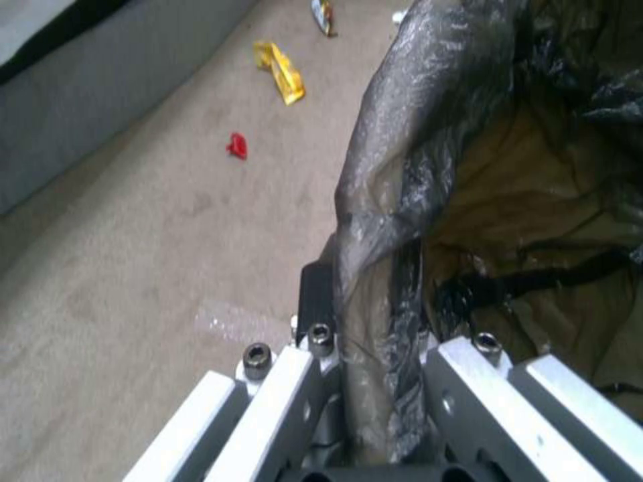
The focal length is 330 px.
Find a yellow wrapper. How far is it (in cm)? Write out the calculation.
Pixel: (268, 57)
Opposite edges: (258, 42), (299, 98)
Size in the image = √((299 − 258)² + (98 − 42)²) = 69 px
Actual size ≈ 19.4 cm
Depth = focal length × actual size / size in the image = 330 × 19.4 / 69 = 92.8 cm
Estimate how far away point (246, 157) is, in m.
0.766
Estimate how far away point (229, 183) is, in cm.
72.1
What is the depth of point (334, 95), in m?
0.919
